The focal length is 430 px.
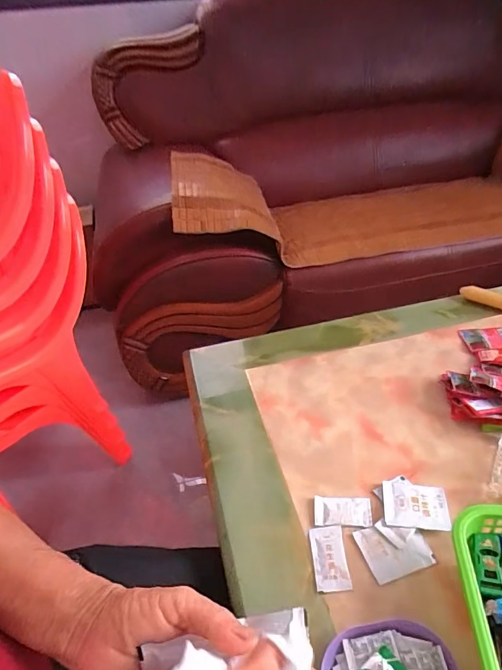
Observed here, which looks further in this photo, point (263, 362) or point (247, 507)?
point (263, 362)

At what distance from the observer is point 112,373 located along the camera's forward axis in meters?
1.700

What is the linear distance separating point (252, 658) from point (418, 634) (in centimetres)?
27.2

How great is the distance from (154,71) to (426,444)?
4.770 feet

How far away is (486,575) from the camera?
15.40 inches

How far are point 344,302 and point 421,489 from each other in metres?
0.753

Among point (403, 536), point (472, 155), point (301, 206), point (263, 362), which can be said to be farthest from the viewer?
point (472, 155)

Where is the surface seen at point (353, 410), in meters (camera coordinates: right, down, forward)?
(0.159, 0.119, 0.652)

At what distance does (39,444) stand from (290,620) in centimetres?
117.4

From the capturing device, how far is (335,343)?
0.788m

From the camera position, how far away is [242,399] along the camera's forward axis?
68.3 cm

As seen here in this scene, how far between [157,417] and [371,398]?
33.14 inches

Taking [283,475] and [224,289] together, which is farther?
[224,289]

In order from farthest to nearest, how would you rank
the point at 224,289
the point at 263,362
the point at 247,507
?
the point at 224,289, the point at 263,362, the point at 247,507

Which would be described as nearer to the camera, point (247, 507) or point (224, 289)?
point (247, 507)

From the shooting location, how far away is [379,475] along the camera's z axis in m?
0.561

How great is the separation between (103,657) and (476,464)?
0.509 metres

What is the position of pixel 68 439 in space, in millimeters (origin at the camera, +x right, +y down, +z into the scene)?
(-521, 303, 1232)

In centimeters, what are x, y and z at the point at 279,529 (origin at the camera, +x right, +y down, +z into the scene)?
(3.5, 24.3, 51.4)

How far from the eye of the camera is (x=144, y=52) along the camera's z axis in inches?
58.37

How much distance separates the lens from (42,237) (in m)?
0.839

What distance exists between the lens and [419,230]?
1287mm

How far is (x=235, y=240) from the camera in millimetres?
1112
